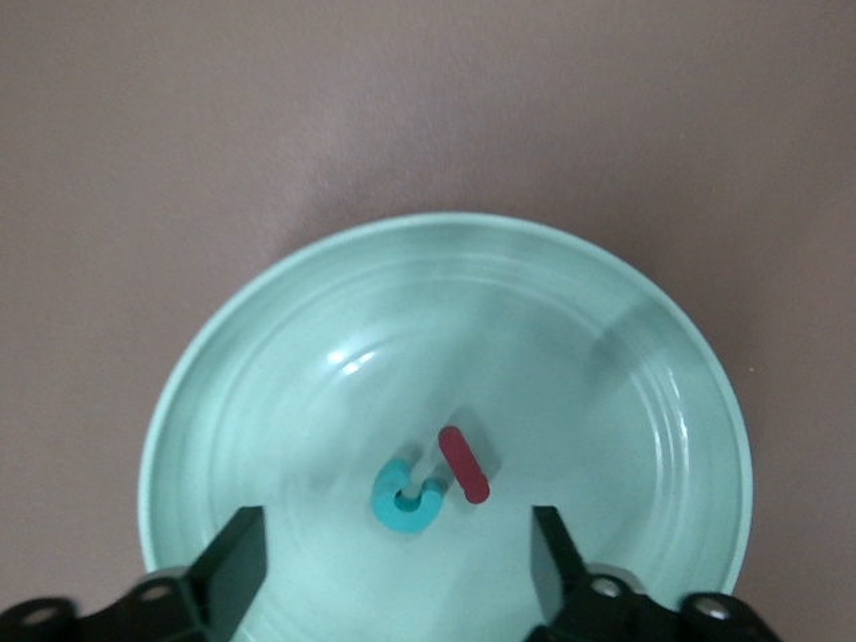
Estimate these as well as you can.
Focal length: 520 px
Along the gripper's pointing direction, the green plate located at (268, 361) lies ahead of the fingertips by 8 mm.
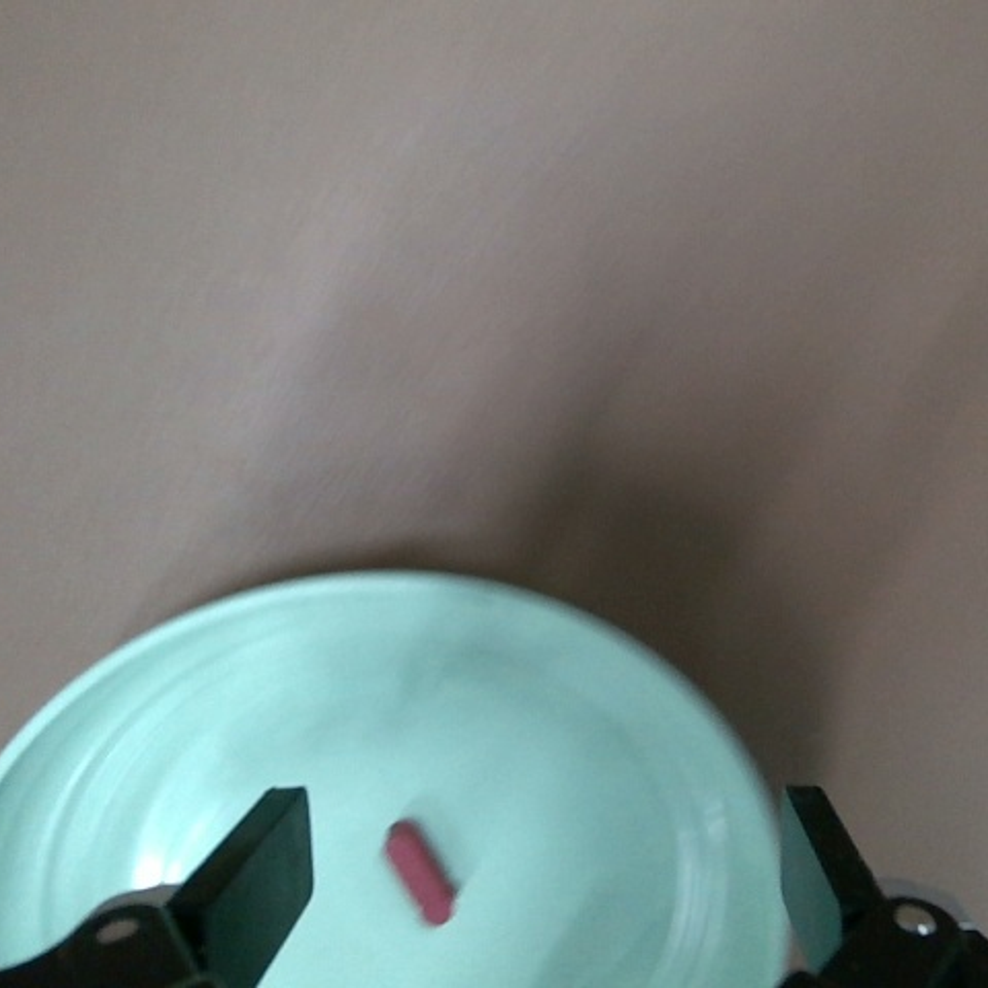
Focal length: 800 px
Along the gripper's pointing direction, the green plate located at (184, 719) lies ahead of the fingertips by 20 mm.
